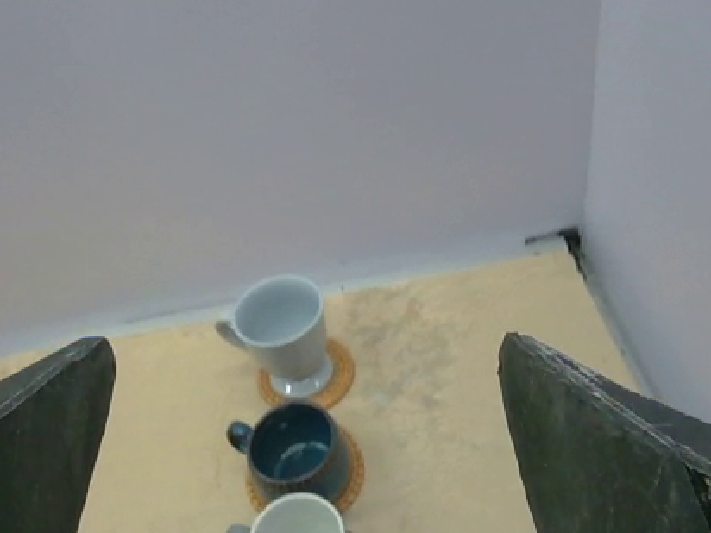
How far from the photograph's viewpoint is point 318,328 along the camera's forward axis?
2.007 feet

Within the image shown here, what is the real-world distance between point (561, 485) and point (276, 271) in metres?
0.686

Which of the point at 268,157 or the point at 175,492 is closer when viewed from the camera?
the point at 175,492

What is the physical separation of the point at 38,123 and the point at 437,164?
1.309 feet

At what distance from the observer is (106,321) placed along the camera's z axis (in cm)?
80.3

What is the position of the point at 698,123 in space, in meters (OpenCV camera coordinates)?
(0.241, -0.101, 0.494)

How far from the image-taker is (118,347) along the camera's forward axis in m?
0.764

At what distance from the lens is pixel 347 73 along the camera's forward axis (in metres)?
0.635

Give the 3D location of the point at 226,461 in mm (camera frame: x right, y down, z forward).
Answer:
(-122, 184, 633)

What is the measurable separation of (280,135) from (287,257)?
0.524 feet

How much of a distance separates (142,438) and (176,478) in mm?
66

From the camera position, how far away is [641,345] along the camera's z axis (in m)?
0.658

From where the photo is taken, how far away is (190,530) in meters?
0.586

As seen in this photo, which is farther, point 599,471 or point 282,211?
point 282,211

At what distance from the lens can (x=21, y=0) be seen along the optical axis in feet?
1.824

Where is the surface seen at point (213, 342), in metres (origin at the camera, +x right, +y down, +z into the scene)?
(-0.159, 0.084, 0.746)

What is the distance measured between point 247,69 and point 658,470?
23.32 inches

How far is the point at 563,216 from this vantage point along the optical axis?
0.779m

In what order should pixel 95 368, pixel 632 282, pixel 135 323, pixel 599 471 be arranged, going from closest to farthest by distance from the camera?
pixel 599 471
pixel 95 368
pixel 632 282
pixel 135 323

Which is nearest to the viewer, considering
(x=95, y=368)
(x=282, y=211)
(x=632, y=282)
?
(x=95, y=368)

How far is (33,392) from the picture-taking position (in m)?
0.105

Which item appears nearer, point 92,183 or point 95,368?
point 95,368

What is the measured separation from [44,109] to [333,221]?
1.033 feet
